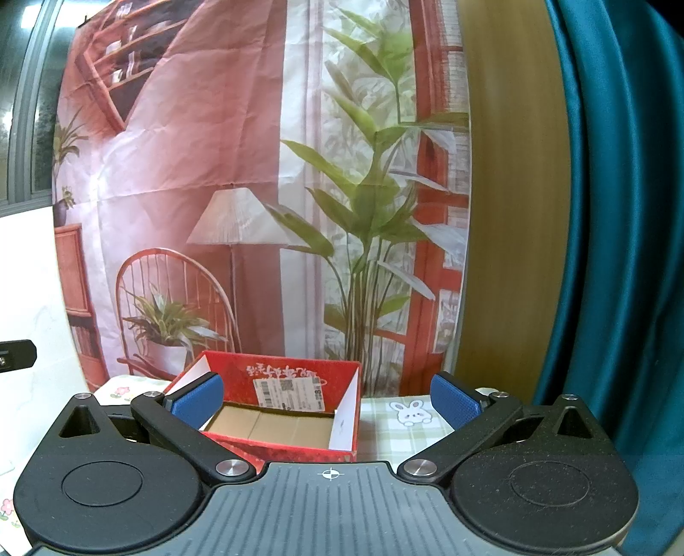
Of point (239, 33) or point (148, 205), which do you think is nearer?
point (239, 33)

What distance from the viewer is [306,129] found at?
604mm

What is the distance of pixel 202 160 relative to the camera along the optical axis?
65.3 centimetres

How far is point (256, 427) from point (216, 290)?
0.337 meters

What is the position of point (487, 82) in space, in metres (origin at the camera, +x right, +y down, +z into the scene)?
(0.340, -0.467, 0.512)

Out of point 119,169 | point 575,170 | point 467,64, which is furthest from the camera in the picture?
point 119,169

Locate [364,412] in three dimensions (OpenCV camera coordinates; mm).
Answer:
(72, 241, 644)

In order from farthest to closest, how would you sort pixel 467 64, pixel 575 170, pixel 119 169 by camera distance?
pixel 119 169 > pixel 467 64 > pixel 575 170

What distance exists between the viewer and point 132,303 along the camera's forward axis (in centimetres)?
79.8

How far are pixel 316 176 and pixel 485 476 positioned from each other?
65.5 cm

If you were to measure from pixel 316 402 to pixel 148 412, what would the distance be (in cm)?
56.1

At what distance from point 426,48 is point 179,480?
30.49 inches

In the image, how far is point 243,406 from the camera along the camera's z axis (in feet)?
2.091

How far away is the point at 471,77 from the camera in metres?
0.515

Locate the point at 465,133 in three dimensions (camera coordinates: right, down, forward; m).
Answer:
(0.282, -0.343, 0.559)

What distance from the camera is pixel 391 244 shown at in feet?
2.178

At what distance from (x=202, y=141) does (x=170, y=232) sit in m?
0.236

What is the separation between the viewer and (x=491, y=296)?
66.6 cm

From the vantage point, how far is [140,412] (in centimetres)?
7.2

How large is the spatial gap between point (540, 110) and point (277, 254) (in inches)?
27.11

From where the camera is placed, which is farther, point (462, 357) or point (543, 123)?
point (462, 357)

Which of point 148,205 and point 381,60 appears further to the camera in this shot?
point 148,205

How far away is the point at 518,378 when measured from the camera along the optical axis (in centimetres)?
71.2
